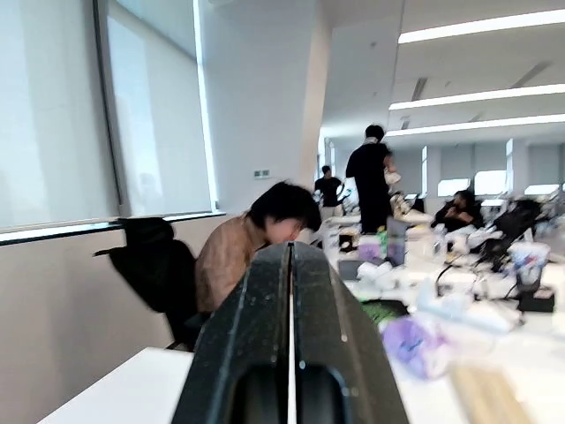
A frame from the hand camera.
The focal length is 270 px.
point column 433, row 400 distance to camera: 42.4 cm
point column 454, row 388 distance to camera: 44.9 cm
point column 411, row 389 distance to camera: 45.2 cm
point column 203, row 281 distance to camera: 92.3 cm
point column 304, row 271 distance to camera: 7.2 cm
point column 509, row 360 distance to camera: 51.3 cm
